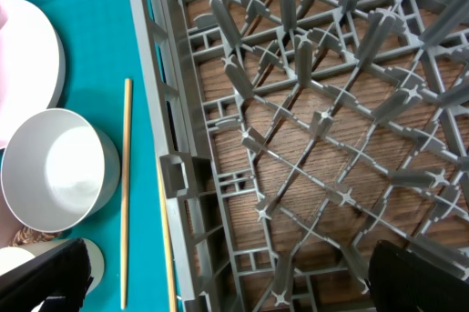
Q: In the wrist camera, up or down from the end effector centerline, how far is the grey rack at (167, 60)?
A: 0.033 metres up
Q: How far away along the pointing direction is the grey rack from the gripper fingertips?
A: 0.191 metres
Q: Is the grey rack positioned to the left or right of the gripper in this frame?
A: Left
